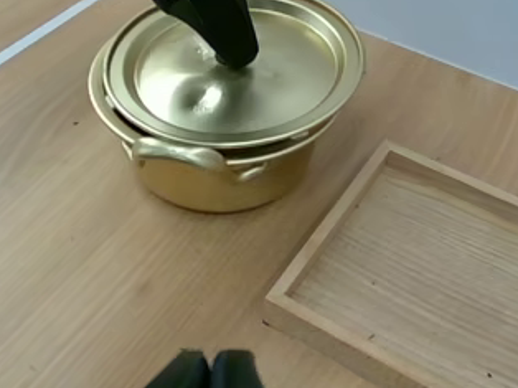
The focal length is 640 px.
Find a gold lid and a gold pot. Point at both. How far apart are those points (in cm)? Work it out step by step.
Gold lid: at (167, 83), depth ≈ 39.8 cm
Gold pot: at (218, 137), depth ≈ 36.3 cm
Gap in the image plane ≈ 5.2 cm
Depth gap = 39.8 - 36.3 = 3.5 cm
Straight-line distance = sqrt(gap in the image plane^2 + depth gap^2) = sqrt(5.2^2 + 3.5^2) = 6.3 cm
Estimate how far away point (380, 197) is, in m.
0.436
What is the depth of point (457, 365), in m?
0.355
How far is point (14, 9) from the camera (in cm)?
57.3
